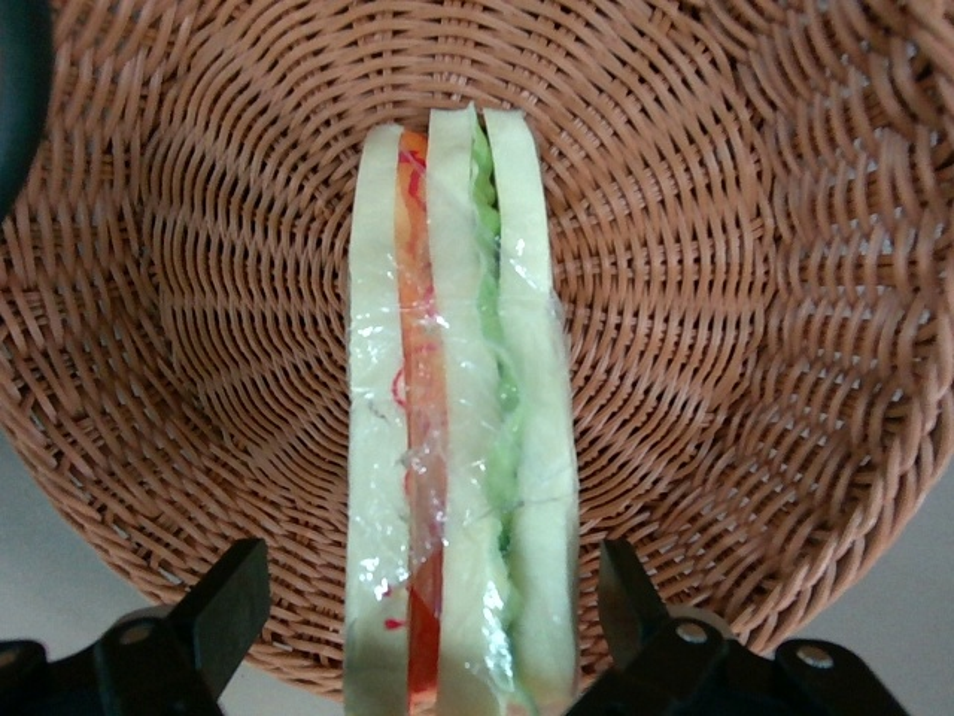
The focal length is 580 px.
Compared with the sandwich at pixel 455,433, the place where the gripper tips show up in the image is lower.
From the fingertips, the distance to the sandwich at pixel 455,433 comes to 6 cm.
